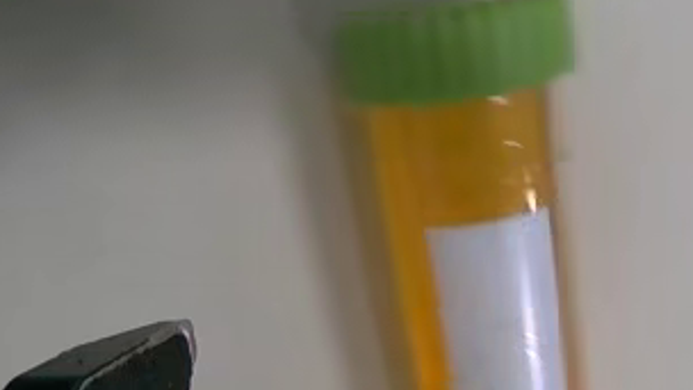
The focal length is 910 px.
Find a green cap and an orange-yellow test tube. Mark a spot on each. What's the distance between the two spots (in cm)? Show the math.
Green cap: pixel (495, 42), depth ≈ 12.9 cm
Orange-yellow test tube: pixel (445, 78), depth ≈ 13.0 cm
Offset across the image ≈ 0.9 cm
Depth offset = 13.0 - 12.9 = 0.1 cm
Straight-line distance = √(offset across the image² + depth offset²) = √(0.9² + 0.1²) = 0.9 cm
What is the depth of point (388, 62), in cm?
13.2
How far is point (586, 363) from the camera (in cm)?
17.5
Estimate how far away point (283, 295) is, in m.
0.155
